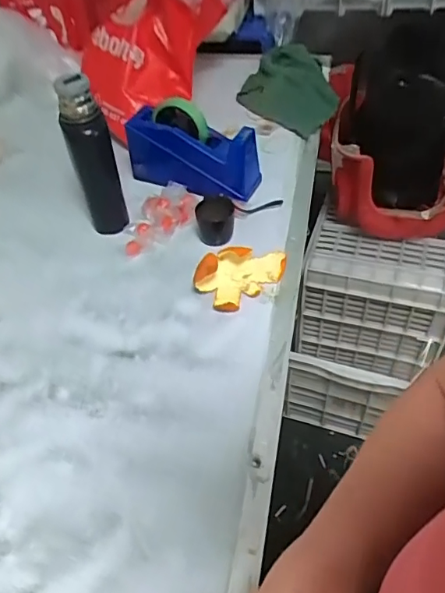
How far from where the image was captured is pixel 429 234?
2.827 feet

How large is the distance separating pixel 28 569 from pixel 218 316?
13.22 inches

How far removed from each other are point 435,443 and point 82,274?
50.5 cm

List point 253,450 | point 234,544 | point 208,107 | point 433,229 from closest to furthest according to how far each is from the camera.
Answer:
point 234,544 → point 253,450 → point 433,229 → point 208,107

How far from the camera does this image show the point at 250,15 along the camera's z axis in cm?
130.0

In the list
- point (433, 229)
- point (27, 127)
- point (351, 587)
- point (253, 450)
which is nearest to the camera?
point (351, 587)

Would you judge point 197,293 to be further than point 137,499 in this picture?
Yes

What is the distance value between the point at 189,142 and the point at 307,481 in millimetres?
766

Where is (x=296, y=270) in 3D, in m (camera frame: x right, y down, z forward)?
(0.100, -0.035, 0.683)

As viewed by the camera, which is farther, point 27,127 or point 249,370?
point 27,127

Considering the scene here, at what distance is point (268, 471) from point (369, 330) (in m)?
0.525

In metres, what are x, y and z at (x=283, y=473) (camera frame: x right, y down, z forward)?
(0.136, 0.396, 1.099)

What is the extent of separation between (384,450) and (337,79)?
0.794 metres

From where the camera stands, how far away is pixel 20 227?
77.6 cm

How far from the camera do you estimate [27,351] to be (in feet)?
1.976

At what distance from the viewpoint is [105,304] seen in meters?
0.641

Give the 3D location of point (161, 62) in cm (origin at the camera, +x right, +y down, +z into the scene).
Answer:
(-10.2, -39.0, 85.3)

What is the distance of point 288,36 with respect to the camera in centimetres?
118.1

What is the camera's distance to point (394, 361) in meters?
0.981

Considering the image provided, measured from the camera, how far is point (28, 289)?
0.687 meters

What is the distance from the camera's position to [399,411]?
0.381 metres

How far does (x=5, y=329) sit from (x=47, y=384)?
0.367ft
